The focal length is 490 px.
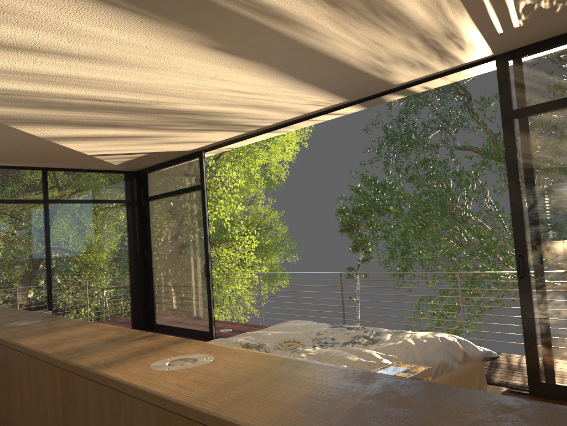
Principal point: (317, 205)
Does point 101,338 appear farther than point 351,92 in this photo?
No

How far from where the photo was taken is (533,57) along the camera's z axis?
346 centimetres

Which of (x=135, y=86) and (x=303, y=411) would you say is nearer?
(x=303, y=411)

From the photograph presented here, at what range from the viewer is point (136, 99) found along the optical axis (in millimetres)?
2947

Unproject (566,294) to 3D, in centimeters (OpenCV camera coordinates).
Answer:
(168, 60, 332)

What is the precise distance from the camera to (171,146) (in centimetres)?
547

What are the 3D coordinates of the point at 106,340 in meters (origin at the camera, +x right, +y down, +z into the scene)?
(-0.63, 0.40, 1.45)

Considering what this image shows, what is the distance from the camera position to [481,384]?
2.81 metres

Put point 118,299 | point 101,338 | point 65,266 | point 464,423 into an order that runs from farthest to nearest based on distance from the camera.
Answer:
point 118,299 > point 65,266 > point 101,338 > point 464,423

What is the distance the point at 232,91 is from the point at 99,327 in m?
1.92

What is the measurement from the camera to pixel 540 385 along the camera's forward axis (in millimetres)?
3431

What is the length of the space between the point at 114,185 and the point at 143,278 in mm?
1501

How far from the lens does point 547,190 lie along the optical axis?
3.39 metres

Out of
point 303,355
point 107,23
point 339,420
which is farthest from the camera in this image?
point 303,355

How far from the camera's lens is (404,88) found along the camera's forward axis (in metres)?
4.31

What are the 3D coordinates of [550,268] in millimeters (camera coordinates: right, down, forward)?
(1610, 435, 3384)

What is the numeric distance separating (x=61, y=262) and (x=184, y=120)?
411cm

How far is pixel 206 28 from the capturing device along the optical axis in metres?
1.95

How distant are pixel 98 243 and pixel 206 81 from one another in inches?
209

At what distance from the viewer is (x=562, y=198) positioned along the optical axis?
3.33 metres

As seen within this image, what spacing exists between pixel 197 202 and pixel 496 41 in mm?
4501

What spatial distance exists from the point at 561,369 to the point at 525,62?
2.15 metres
